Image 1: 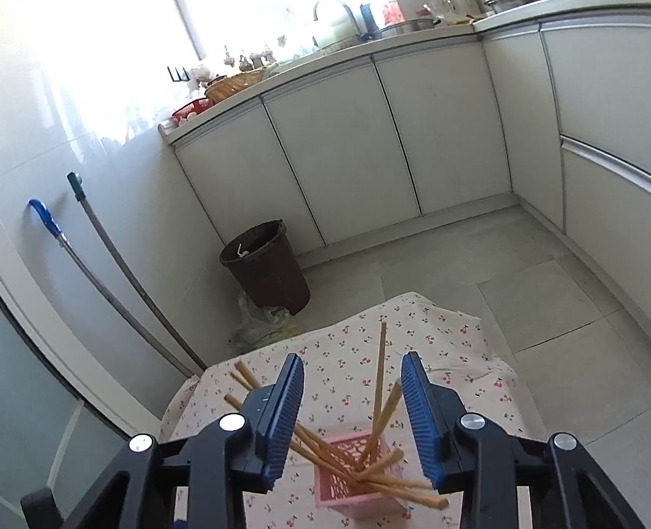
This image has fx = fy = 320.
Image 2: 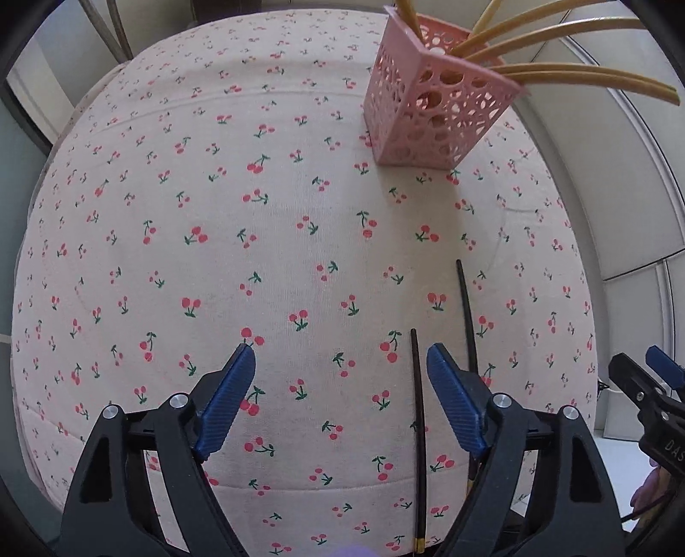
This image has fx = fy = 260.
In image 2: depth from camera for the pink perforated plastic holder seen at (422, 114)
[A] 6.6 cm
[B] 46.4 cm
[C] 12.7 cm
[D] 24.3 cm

C

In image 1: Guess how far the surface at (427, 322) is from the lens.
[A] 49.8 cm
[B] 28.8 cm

A

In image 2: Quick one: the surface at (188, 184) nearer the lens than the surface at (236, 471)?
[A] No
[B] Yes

A

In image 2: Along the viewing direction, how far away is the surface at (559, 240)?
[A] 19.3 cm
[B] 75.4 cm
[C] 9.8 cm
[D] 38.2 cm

A

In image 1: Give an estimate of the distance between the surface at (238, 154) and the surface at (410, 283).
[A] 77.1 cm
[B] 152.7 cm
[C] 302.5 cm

A

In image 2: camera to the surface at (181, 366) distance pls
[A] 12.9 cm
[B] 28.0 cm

A

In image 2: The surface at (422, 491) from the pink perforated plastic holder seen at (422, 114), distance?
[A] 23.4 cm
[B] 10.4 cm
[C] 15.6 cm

A

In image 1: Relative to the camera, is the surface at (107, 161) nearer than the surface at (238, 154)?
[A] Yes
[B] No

A

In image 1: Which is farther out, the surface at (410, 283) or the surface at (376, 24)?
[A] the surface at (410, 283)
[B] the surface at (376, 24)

B

